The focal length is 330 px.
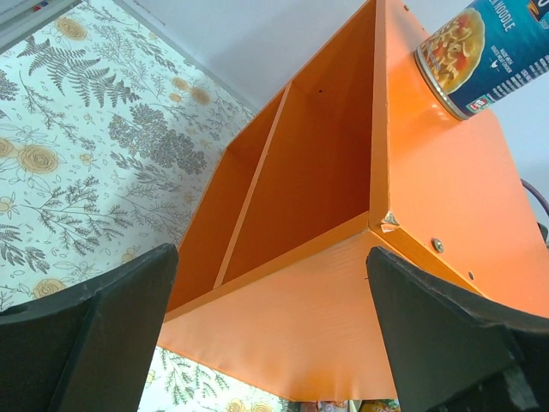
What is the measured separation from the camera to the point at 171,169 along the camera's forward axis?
50.9cm

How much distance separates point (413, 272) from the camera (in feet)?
0.351

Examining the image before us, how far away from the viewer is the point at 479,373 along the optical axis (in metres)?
0.064

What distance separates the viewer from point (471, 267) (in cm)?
18.2

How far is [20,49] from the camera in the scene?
43.8cm

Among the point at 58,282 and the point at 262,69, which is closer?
the point at 58,282

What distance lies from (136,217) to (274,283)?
0.979ft

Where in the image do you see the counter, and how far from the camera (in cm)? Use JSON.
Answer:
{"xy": [326, 326], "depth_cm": 24.2}

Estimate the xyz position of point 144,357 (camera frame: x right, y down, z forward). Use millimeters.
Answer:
(-47, 52, 116)

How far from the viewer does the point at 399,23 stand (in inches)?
12.64

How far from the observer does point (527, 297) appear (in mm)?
224

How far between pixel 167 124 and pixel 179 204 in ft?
0.470

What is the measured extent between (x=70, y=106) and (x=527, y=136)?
2.632 feet

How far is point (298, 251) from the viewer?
0.191m

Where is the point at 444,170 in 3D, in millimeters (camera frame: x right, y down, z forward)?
(113, -27, 223)

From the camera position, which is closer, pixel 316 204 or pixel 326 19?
pixel 316 204

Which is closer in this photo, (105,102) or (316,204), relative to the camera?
(316,204)

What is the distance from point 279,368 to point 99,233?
0.265 metres
